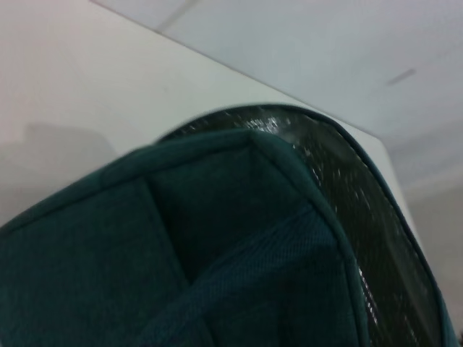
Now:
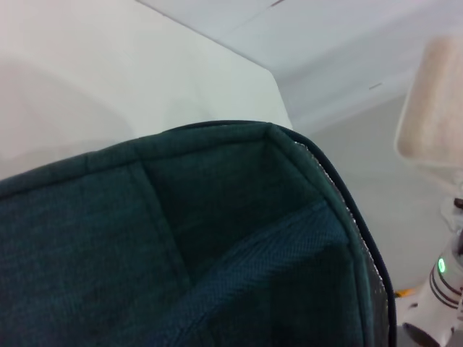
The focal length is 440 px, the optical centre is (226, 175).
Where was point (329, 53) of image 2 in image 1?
[440, 123]
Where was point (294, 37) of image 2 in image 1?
[404, 109]
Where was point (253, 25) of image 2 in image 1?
[365, 99]
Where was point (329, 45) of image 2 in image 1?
[440, 116]
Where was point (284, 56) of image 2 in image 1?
[393, 125]
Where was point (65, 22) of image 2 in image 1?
[212, 103]
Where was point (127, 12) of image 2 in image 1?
[257, 93]
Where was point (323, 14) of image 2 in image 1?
[435, 88]
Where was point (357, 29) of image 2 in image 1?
out of view
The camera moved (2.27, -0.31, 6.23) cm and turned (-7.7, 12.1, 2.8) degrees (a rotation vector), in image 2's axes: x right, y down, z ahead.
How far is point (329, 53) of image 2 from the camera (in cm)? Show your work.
Same point in image 1: (440, 123)
Lens distortion: small
Without the rotation = (440, 123) rotated by (7.7, -12.1, -2.8) degrees = (334, 60)
Disparity in y = 60 - 53 = 7 px, too small to triangulate
Depth by eye ≈ 86.0 cm
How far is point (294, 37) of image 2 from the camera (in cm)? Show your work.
Same point in image 1: (404, 109)
Lens distortion: small
Without the rotation = (404, 109) rotated by (7.7, -12.1, -2.8) degrees = (302, 46)
Disparity in y = 46 - 37 = 9 px, too small to triangulate
Depth by eye ≈ 74.2 cm
